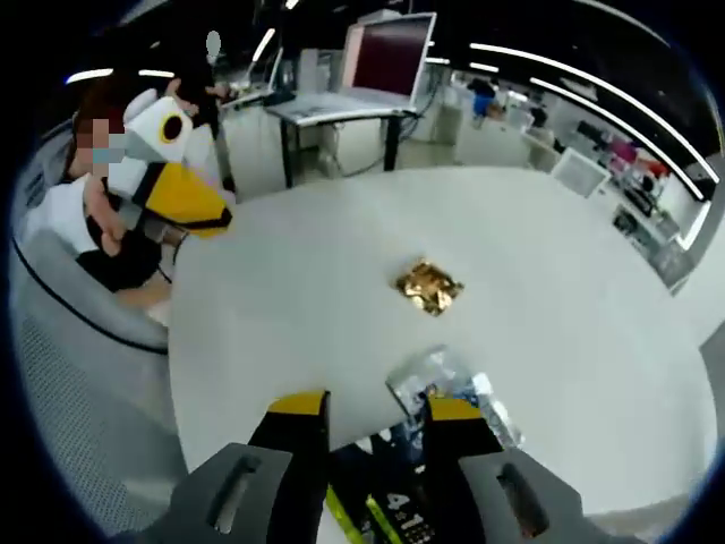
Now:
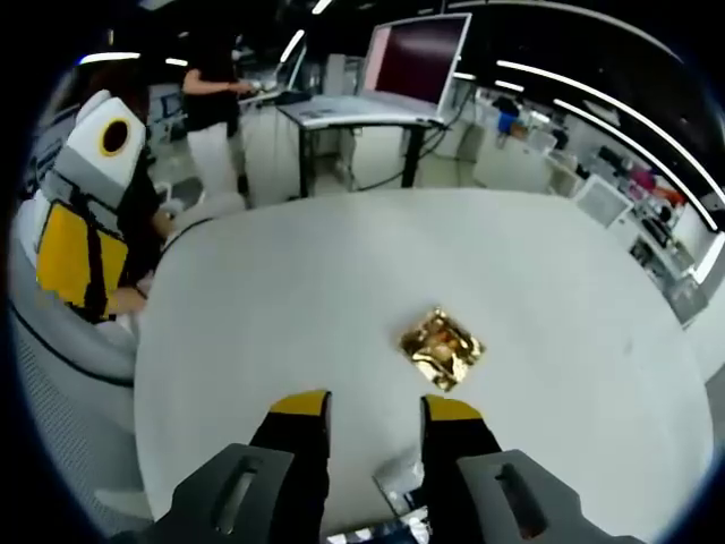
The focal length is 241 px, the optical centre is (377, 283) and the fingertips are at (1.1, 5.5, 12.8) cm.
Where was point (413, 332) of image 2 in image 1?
[404, 275]
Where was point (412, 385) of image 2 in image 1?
[408, 314]
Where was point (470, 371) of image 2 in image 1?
[453, 301]
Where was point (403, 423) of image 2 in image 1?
[405, 341]
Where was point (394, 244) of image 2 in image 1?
[383, 215]
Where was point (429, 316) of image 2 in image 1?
[416, 264]
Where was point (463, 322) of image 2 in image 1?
[444, 268]
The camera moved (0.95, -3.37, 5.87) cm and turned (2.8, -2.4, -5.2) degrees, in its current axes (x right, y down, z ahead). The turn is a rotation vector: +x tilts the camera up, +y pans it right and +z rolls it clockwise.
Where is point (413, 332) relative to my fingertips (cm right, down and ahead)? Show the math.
In image 1: (404, 275)
Lens distortion: small
Without the rotation = (404, 275) rotated by (-2.8, 2.4, 5.2) degrees = (414, 290)
Parallax in y = 290 - 332 = -42 px
Pixels from centre = 290 - 283 = 7 px
Depth = (focal length × move down - pixels from centre × move ahead) / parallax = (241 × (-3.37) - 7 × 5.87) / (-42) = (-812.17 - 41.09) / (-42) = -853.26 / (-42) = 20.3 cm
Right of the camera = (x - centre x) × depth / focal length = (413 - 377) × 20.3 / 241 = 3.0 cm
Down from the camera = (y - centre y) × depth / focal length = (332 - 283) × 20.3 / 241 = 4.1 cm
From the fingertips = (right, down, depth) - fingertips = (3.0, 4.1, 20.3) - (1.1, 5.5, 12.8) = (1.9, -1.4, 7.5) cm
Would closing now pinch that exact spot? no
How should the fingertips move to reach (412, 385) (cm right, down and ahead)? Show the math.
In image 1: (408, 314)
Lens distortion: too large to triangulate
Depth ≈ 16.8 cm
Right of the camera ≈ 2.6 cm
Down from the camera ≈ 7.7 cm
From the fingertips = (right, down, depth) - fingertips = (2.6, 7.7, 16.8) - (1.1, 5.5, 12.8) = (1.5, 2.2, 4.0) cm
Would closing now pinch that exact spot? no
